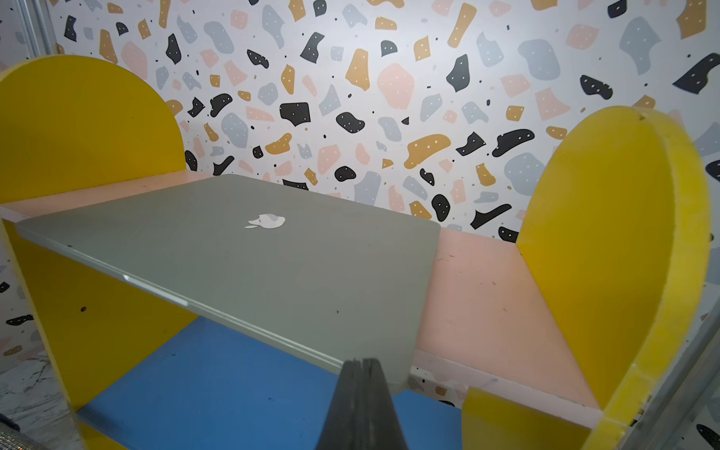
Not the pixel distance, the real one: how far is the spot at pixel x=525, y=98 from the yellow side panels at x=604, y=240? I need it in centimetres. Roughly is fine. Format: JSON
Answer:
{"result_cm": 26}
I want to know how far the spot at pixel x=89, y=420 is from the spot at pixel x=224, y=446. I need it in centimetres. Roughly is fine. Format: JSON
Answer:
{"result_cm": 18}
how far away is the yellow side panels at x=604, y=240 from the camera in this shot
I need it in centimetres. Roughly is fine. Format: JSON
Answer:
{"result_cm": 15}
What's the camera's distance to the spot at pixel x=376, y=277? I need it in centimetres. Roughly is fine. Format: JSON
Answer:
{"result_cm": 19}
whats closer to the camera the spot at pixel x=222, y=20 or the spot at pixel x=224, y=446
Format: JSON
Answer:
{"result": "spot at pixel x=224, y=446"}
